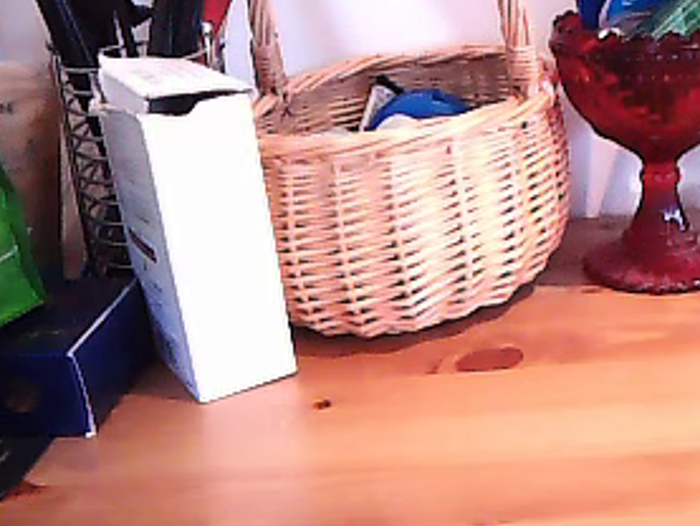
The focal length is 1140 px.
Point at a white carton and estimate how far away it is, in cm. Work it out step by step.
Pixel: (190, 188)
Endpoints: (167, 61), (224, 395)
Size in the image = √((224 - 167)² + (395 - 61)²) = 339 px
Actual size ≈ 16.3 cm
Depth = focal length × actual size / size in the image = 1140 × 16.3 / 339 = 54.8 cm
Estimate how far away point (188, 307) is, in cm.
53.7
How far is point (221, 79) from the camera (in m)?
0.51
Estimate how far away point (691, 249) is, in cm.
66.7
